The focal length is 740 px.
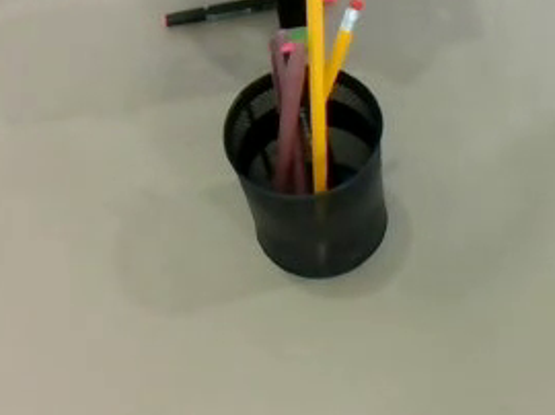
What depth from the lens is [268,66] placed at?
1.743 ft

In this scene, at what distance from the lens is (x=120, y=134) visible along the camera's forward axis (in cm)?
52.0

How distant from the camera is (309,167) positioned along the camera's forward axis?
41.7 cm

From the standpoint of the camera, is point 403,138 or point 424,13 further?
point 424,13

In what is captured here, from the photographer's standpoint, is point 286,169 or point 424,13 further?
point 424,13

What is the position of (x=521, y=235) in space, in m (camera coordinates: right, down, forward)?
(0.148, 0.017, 0.438)

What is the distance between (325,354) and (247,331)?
0.159 ft

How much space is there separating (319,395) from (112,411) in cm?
12.3

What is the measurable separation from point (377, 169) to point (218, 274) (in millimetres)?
128

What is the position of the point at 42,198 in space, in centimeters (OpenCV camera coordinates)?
(-16.4, -0.7, 50.4)

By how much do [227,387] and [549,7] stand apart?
0.362 meters

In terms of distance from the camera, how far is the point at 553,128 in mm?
472

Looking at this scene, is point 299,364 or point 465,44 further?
point 465,44

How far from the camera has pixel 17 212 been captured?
1.643 ft

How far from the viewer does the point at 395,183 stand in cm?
46.9

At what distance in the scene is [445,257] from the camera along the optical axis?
439mm

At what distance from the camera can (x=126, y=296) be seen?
0.457m
